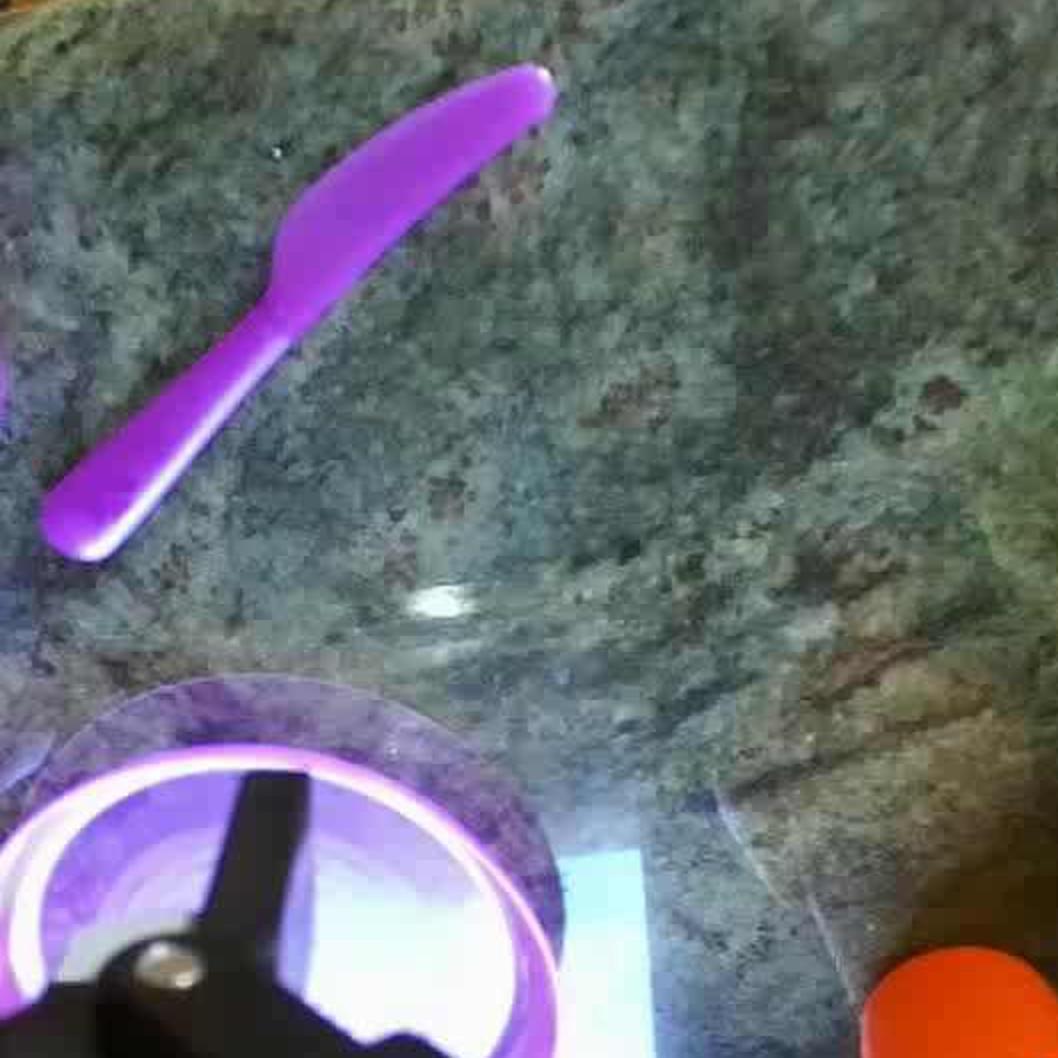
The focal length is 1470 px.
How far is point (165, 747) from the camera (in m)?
0.429
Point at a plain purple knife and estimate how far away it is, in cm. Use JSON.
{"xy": [367, 201], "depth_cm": 34.3}
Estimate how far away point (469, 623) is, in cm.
39.9
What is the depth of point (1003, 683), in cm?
39.3
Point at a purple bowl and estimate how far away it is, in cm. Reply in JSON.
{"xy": [411, 955], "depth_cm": 45.6}
